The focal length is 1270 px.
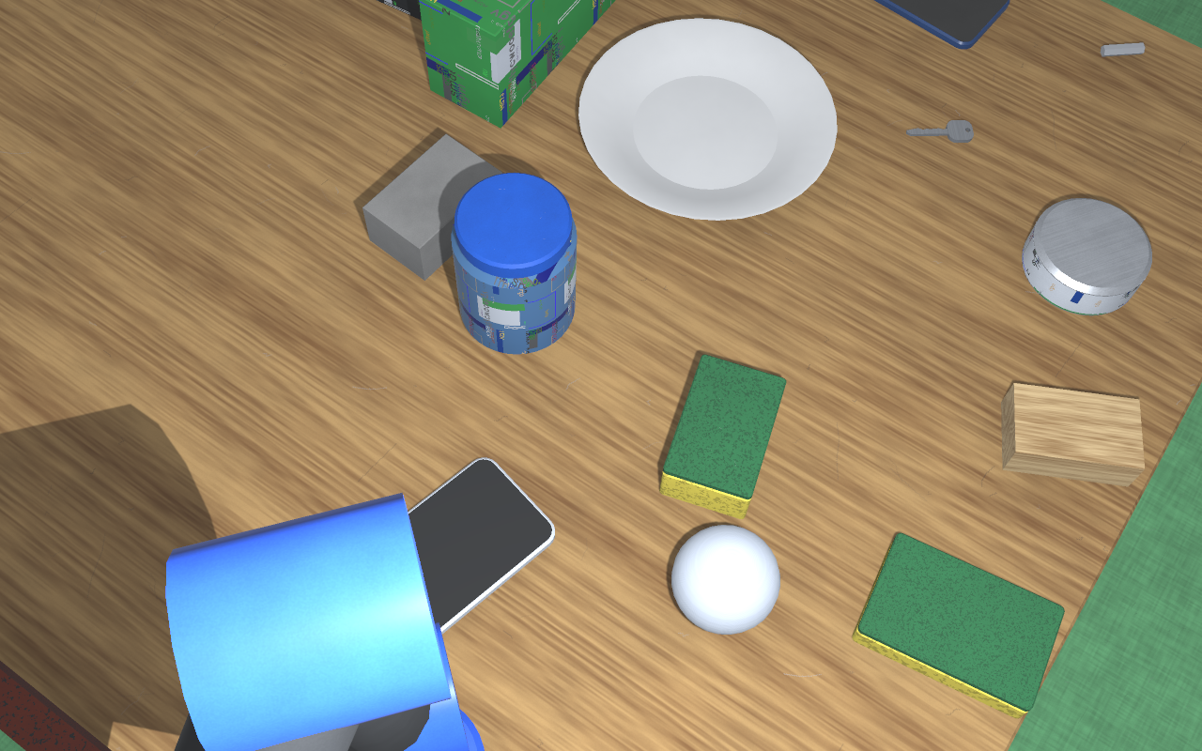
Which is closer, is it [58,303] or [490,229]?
[490,229]

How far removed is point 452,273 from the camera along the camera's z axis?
92.5 centimetres

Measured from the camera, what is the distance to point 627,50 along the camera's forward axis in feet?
3.303

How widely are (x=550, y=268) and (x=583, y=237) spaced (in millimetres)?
133

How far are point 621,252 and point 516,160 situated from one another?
115mm

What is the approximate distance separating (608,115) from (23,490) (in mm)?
496

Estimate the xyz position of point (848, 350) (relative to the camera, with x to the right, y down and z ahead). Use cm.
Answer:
(17.6, -1.8, 90.4)

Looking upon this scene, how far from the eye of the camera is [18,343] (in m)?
0.886

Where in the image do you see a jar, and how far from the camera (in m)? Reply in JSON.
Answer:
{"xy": [515, 262], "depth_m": 0.799}

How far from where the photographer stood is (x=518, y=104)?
0.997 meters

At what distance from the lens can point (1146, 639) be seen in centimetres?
164.2

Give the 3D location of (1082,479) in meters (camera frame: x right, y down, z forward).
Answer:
(0.325, 0.070, 0.859)

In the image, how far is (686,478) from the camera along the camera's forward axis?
81.1cm

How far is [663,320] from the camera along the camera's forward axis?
2.991 feet

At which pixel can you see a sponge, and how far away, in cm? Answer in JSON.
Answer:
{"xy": [960, 625], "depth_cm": 78.4}

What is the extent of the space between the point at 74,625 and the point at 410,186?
0.367m

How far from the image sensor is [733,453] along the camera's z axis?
2.686 ft

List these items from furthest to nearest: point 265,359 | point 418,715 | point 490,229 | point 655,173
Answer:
point 655,173, point 265,359, point 490,229, point 418,715

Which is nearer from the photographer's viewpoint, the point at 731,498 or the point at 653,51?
the point at 731,498
